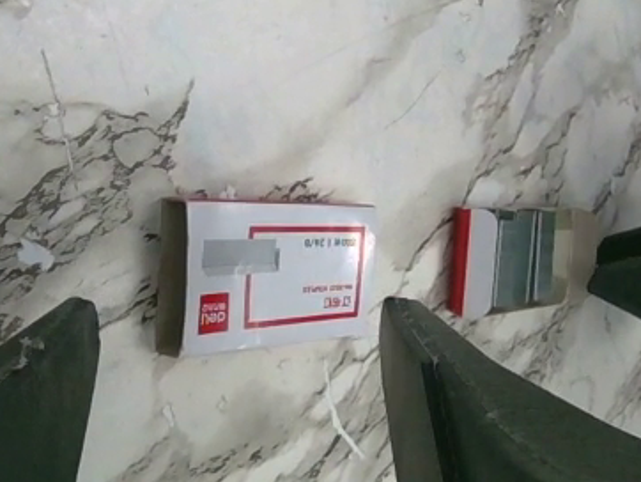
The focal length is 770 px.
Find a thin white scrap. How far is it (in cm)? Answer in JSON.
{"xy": [342, 435], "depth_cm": 24.3}
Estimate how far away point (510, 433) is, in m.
0.082
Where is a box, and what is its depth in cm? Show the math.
Position in the image: (264, 263)
Endpoints: (263, 345), (268, 202)
Apparent size = √((268 − 263)² + (345 − 202)²) = 143 px
Real size ≈ 3.8 cm
Depth = focal length × real size / apparent size = 770 × 3.8 / 143 = 20.5 cm
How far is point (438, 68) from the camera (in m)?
0.261
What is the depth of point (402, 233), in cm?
25.5
